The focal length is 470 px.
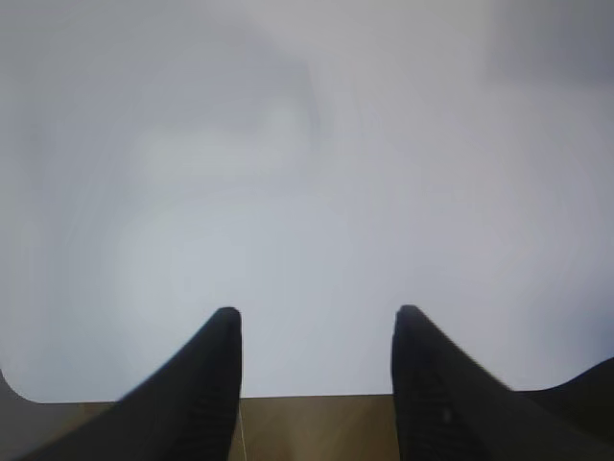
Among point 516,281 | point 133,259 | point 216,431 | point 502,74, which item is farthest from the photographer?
point 133,259

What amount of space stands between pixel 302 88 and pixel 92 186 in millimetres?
163

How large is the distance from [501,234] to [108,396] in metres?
0.311

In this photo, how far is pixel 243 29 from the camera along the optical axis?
11.82 inches

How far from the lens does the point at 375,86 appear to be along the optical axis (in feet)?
0.977

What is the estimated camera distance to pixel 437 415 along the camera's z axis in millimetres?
84

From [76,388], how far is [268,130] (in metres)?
0.250

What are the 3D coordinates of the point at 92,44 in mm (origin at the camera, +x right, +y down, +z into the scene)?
(-141, -112, 313)

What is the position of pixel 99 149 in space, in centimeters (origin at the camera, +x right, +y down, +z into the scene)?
(-14.3, -4.5, 32.8)

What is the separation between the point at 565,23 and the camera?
0.910 ft

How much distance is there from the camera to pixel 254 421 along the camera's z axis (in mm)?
364

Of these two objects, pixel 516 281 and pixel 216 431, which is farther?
pixel 516 281

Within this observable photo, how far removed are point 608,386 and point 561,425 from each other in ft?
1.014

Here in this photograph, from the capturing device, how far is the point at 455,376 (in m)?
0.085

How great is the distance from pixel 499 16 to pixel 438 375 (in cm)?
26.0

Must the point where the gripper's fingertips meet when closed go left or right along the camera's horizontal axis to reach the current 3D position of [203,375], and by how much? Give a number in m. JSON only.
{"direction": "left", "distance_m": 0.021}

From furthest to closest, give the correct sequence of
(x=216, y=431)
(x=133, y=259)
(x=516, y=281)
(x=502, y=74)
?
(x=133, y=259), (x=516, y=281), (x=502, y=74), (x=216, y=431)

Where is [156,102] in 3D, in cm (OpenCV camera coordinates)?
(-10.0, -7.5, 31.6)

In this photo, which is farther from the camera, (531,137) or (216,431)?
(531,137)

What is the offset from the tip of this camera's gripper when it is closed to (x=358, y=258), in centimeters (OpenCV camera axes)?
(3.3, -0.2, 20.1)

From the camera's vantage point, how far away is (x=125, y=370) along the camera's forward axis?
0.360 m

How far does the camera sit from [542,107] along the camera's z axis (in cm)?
28.8

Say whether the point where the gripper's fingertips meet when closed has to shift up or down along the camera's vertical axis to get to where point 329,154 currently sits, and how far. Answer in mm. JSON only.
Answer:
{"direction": "up", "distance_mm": 72}

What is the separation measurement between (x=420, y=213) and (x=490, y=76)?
0.307ft

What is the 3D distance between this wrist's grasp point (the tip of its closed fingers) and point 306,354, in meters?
0.231

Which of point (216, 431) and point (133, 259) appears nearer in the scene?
point (216, 431)

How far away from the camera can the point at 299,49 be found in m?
0.299
